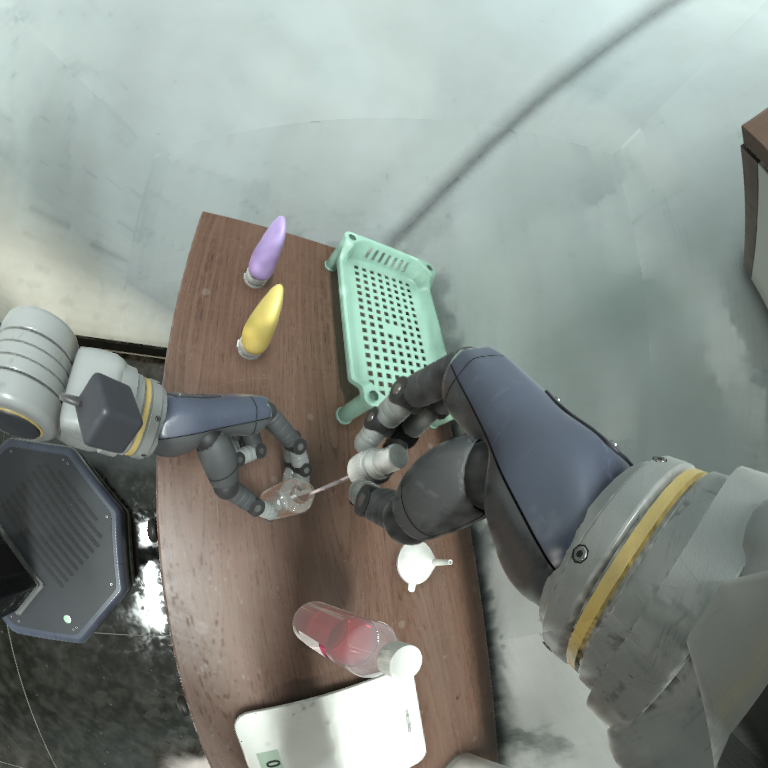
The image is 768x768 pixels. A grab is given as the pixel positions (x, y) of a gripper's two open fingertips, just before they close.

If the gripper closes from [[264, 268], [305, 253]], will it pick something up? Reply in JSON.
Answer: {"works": false, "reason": "misses"}

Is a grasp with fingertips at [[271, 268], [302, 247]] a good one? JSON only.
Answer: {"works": false, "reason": "misses"}

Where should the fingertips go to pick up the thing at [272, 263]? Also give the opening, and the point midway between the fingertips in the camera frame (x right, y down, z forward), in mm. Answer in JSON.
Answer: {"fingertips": [[255, 242], [286, 241]], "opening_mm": 42, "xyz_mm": [-134, -169, 364]}

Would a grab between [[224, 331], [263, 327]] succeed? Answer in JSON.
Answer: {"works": false, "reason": "finger_hits_object"}

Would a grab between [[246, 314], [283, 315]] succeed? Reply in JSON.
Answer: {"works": true}

